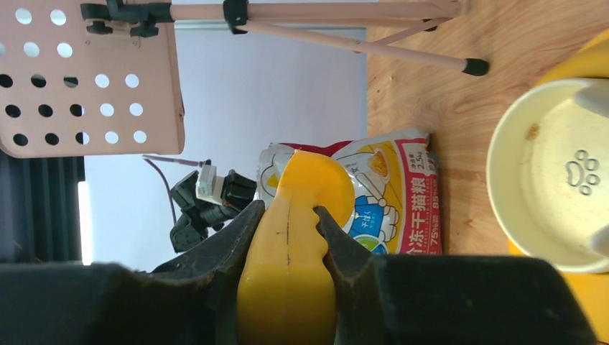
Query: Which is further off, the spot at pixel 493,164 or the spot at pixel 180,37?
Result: spot at pixel 180,37
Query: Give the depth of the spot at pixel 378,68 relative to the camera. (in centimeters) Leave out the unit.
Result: 83.2
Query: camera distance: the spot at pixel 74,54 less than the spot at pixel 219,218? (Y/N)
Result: Y
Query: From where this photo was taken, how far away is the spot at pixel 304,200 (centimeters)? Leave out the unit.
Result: 14.0
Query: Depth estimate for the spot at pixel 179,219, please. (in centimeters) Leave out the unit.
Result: 63.4
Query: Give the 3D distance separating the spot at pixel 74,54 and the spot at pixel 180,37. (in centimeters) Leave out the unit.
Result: 61.3
